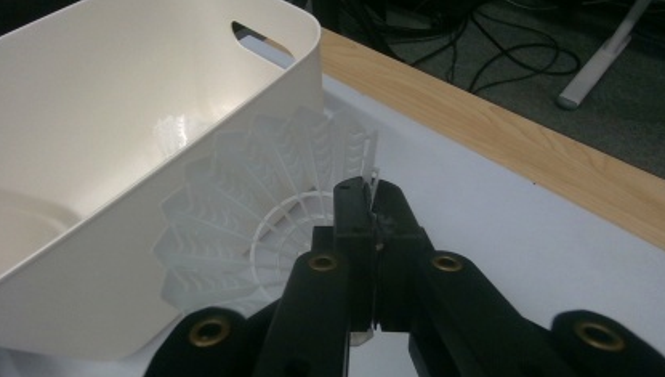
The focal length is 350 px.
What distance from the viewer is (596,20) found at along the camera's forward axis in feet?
4.87

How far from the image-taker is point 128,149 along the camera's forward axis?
341 mm

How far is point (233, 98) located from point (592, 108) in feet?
4.34

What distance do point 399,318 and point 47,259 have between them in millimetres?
151

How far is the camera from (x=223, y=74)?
35.3 centimetres

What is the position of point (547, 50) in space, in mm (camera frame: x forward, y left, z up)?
(1399, -864, 555)

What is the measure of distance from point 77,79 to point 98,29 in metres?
0.04

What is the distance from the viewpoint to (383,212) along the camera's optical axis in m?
0.09

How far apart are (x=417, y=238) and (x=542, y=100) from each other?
1.42 m

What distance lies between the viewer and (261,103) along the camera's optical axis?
0.20 metres

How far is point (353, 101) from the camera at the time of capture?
1.296ft

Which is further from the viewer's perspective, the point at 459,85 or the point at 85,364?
the point at 459,85

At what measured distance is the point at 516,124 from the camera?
390 millimetres

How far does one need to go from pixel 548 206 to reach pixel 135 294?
32.7cm

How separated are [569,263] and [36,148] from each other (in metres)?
0.44

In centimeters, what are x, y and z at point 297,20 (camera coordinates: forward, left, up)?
(24.3, 2.5, 11.8)

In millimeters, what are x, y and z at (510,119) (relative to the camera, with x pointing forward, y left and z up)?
(395, -201, 78)

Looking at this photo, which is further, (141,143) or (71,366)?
(141,143)

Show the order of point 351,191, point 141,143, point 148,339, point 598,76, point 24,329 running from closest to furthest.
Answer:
point 351,191
point 24,329
point 148,339
point 141,143
point 598,76

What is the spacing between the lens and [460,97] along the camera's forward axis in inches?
16.52

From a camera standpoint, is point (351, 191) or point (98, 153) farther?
point (98, 153)

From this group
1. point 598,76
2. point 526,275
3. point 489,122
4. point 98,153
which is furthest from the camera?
point 598,76

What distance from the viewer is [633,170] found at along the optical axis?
346 mm
